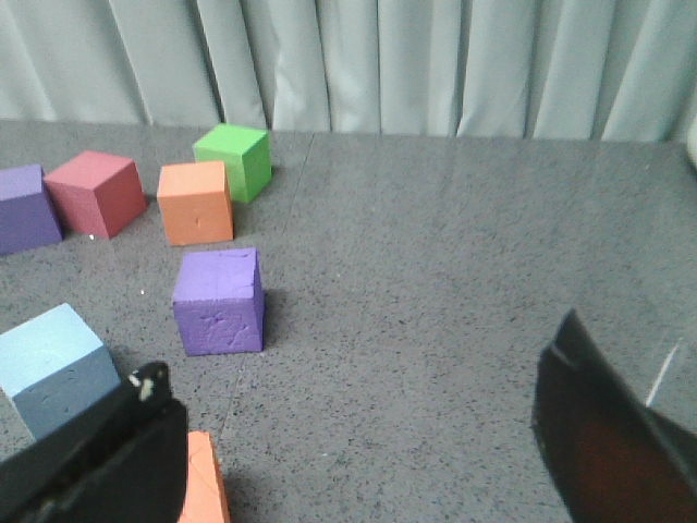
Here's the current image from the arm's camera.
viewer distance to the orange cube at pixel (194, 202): 506 millimeters.
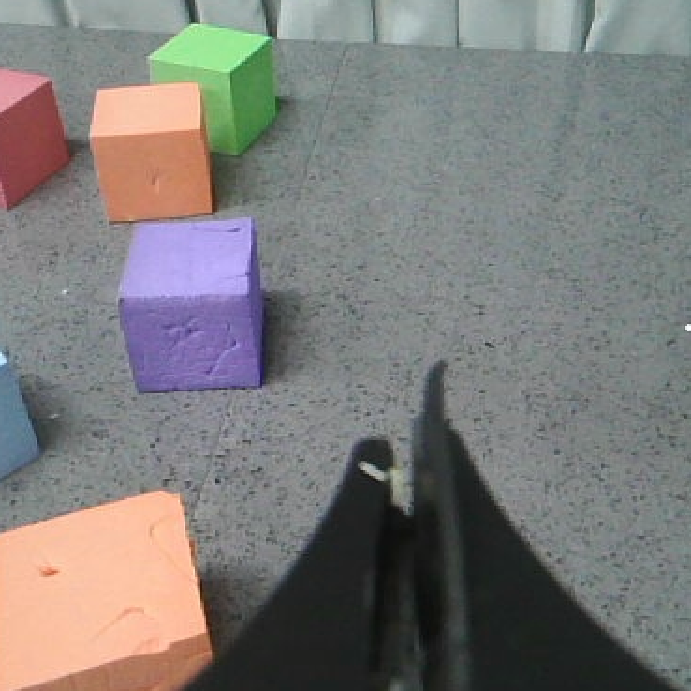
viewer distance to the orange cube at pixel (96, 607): 291 millimeters.
